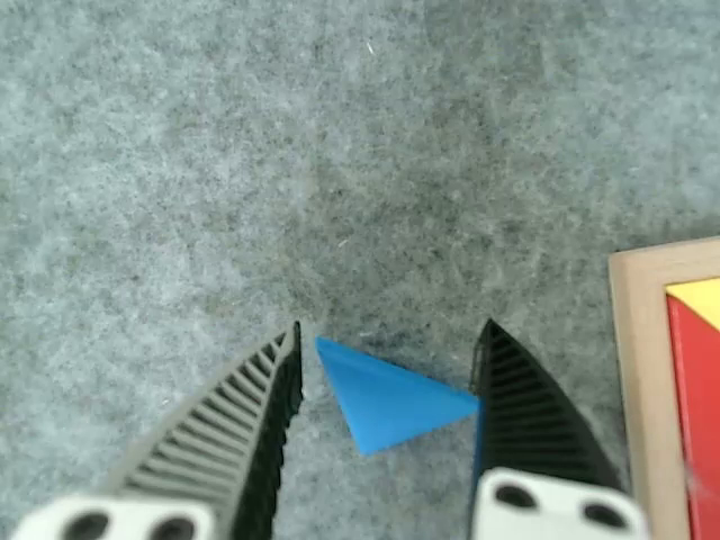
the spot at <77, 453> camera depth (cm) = 13.5
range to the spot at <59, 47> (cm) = 13.0
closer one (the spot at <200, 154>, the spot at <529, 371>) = spot at <529, 371>
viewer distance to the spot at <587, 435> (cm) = 8.8
